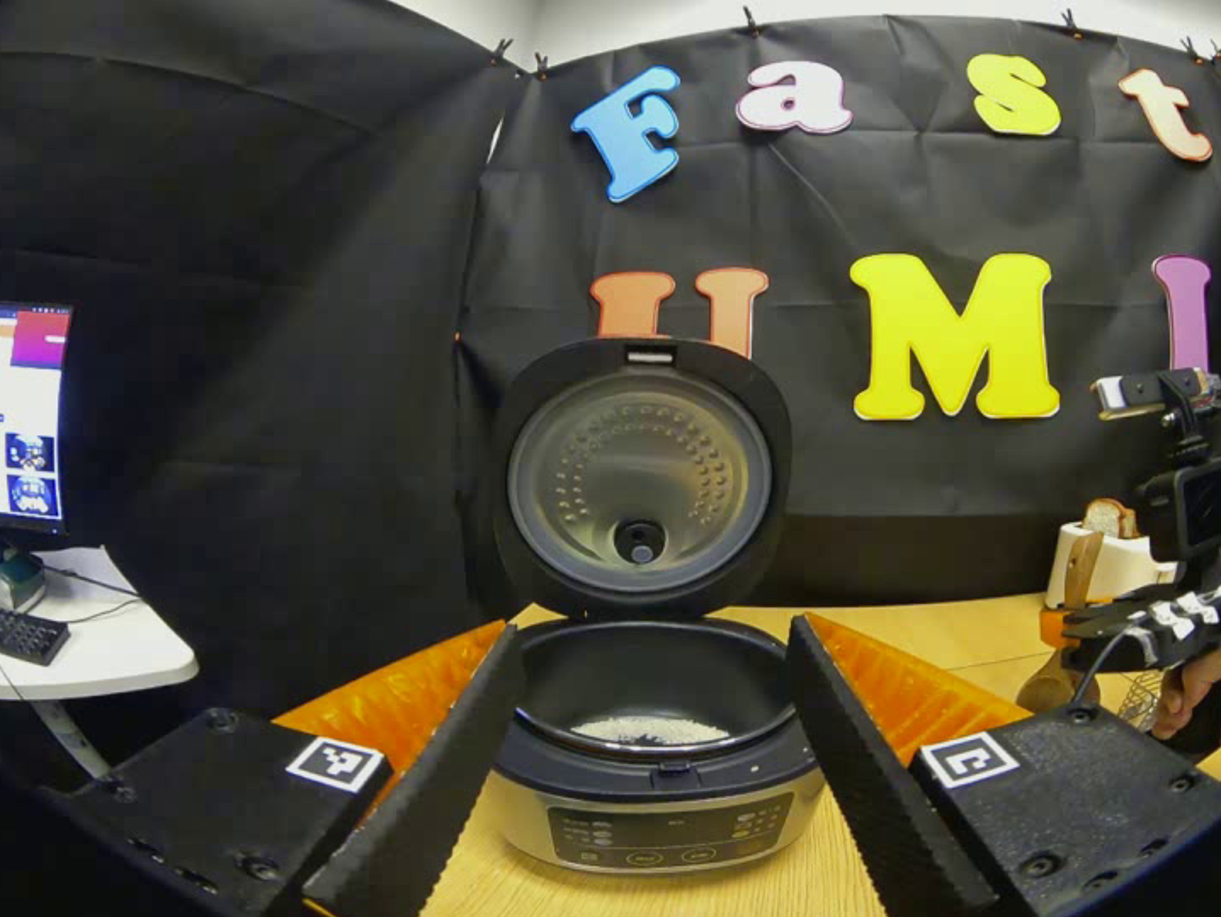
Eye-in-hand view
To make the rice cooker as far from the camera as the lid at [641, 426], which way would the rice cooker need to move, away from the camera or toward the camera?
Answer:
away from the camera
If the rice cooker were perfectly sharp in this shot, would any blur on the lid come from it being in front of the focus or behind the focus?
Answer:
behind the focus
